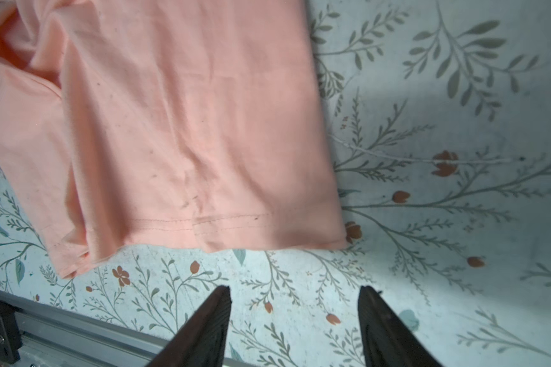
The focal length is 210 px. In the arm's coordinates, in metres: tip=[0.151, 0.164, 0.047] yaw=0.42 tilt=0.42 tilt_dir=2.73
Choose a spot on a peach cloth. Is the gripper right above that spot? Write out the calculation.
Peach cloth: pixel (164, 143)
Spot straight below the gripper: (312, 251)
Error right in the image ≈ -0.100 m
Error up in the image ≈ 0.061 m
Image right, in the arm's axes = (cos(yaw), sin(yaw)) = (cos(0.42), sin(0.42)) = (0.913, 0.408)
Image up, in the arm's axes = (-sin(yaw), cos(yaw)) = (-0.408, 0.913)
Move = error right × image right + error up × image up = -0.100 × (0.913, 0.408) + 0.061 × (-0.408, 0.913) = (-0.116, 0.015) m
Goal = tip + move = (0.151, 0.164) + (-0.116, 0.015) = (0.035, 0.179) m
Length of the move = √((-0.116)² + 0.015²) = 0.117 m
Lined up (within 0.02 m)? 0.117 ≥ 0.02, so no
